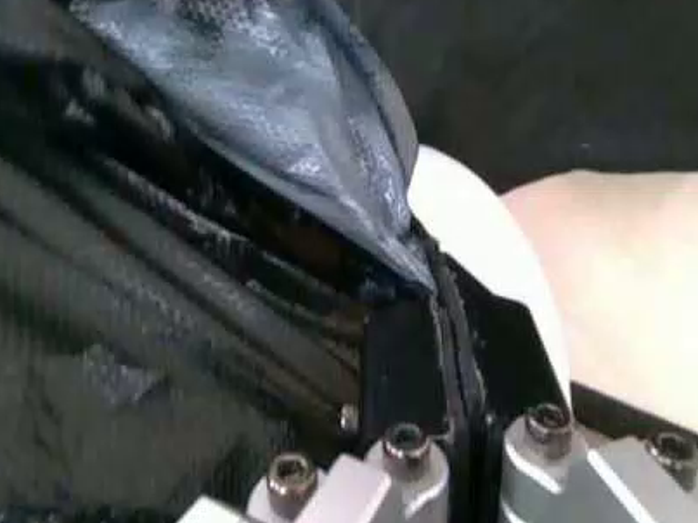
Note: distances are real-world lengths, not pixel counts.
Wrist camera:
(1) Distance of the spot at pixel (594, 130) relative to the spot at pixel (695, 364)? Tell me briefly.
Solution: Best guess: 25.1 cm.
(2) From the spot at pixel (629, 331), how far is the spot at pixel (530, 496)? Tell me briefly.
Solution: Around 48.0 cm.
(3) Say the depth of the spot at pixel (558, 21). Answer in a sentence.
Solution: It's 30.1 cm away.
